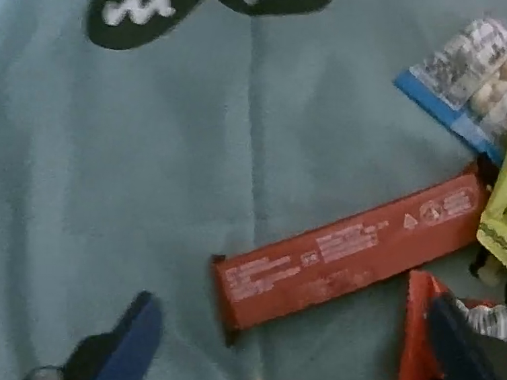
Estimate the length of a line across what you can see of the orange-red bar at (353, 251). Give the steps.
Actual size ≈ 2.6 cm
Edge pixels: (341, 219), (366, 287)
Apparent size = √((366 − 341)² + (287 − 219)²) = 72 px
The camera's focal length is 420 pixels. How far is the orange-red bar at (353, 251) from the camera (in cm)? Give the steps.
Distance = focal length × actual size ÷ apparent size = 420 × 2.6 ÷ 72 = 15.2 cm
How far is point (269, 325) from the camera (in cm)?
15.2
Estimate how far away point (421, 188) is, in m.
0.17
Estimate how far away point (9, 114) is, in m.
0.19
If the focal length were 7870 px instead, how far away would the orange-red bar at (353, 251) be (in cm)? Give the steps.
Distance = focal length × actual size ÷ apparent size = 7870 × 2.6 ÷ 72 = 284.2 cm
